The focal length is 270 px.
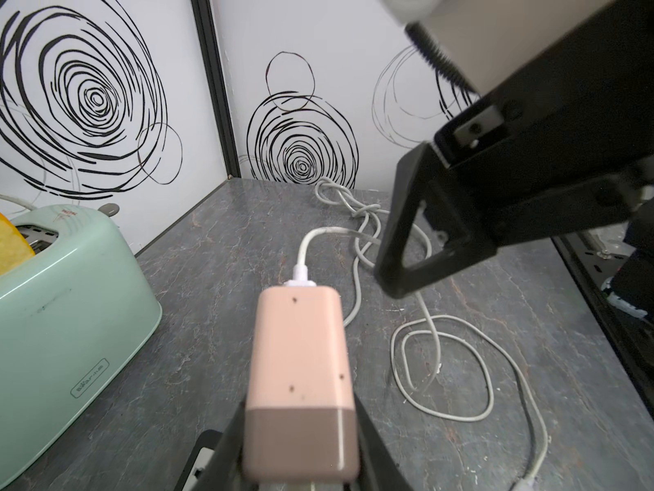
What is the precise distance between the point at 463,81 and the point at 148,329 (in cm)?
38.6

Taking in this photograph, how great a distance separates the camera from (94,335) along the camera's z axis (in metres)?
0.256

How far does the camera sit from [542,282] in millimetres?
433

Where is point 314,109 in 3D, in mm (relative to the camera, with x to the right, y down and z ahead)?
(-34, -307, 665)

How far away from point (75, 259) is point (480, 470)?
0.407 metres

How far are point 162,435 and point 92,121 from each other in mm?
457

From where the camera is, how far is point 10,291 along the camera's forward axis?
0.628ft

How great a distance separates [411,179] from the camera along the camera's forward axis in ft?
0.455

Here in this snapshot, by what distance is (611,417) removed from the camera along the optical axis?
29.3cm

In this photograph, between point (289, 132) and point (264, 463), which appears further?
point (289, 132)

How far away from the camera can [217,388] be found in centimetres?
29.8

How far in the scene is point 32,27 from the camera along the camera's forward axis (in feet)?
1.066

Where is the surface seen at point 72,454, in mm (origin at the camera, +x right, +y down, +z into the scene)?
(-251, 193, 242)

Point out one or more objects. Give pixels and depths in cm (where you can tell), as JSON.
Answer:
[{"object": "pink charger plug", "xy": [301, 362], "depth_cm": 7.0}, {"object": "white cable", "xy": [301, 251]}]

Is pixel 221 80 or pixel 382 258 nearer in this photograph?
pixel 382 258

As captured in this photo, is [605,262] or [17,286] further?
[605,262]

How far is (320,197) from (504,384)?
0.415 metres

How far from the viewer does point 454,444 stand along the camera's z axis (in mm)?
268
